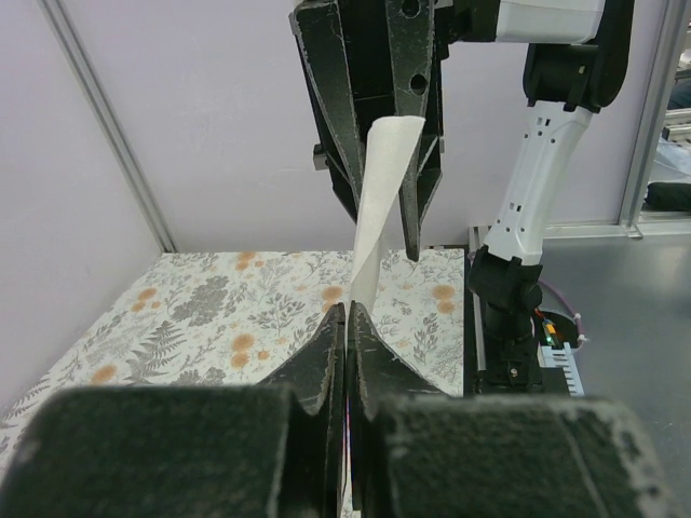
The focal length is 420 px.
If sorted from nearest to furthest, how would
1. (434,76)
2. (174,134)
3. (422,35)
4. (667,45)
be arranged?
1. (422,35)
2. (434,76)
3. (667,45)
4. (174,134)

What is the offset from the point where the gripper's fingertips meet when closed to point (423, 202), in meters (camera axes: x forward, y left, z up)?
(0.077, -0.040, 0.051)

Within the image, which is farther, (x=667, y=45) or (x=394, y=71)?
(x=667, y=45)

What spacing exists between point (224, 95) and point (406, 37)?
0.720m

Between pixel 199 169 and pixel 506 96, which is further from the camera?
pixel 199 169

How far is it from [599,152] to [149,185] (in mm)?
935

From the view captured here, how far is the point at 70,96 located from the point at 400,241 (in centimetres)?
70.7

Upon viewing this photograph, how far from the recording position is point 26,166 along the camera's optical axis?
0.719 metres

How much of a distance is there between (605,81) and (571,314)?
13.45 inches

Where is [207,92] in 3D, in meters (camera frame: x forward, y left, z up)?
(0.818, 0.281, 0.327)

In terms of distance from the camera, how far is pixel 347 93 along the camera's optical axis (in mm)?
196

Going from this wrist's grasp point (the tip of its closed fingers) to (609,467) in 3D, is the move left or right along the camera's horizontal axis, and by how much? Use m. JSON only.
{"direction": "right", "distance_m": 0.021}

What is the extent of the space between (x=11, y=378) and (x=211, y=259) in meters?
0.411

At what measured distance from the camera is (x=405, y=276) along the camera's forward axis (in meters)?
0.795

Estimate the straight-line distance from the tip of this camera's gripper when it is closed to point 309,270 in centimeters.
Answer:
71.9

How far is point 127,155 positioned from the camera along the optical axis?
92.0cm

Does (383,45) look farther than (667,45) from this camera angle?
No

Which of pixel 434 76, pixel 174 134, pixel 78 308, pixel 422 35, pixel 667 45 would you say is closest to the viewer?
pixel 422 35

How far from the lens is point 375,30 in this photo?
197mm

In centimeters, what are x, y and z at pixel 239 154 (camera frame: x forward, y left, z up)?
(88.5, 23.6, 22.1)

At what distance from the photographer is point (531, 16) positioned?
36.2 centimetres

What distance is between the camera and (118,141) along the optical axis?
2.941ft

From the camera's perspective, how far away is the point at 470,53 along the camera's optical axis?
70.5 cm

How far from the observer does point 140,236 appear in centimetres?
97.7

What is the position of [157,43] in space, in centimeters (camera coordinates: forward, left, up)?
(78.1, 36.4, 40.4)

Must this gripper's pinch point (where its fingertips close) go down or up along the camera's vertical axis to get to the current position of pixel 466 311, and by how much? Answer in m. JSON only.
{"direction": "down", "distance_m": 0.064}

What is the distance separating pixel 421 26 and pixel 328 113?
0.056 metres
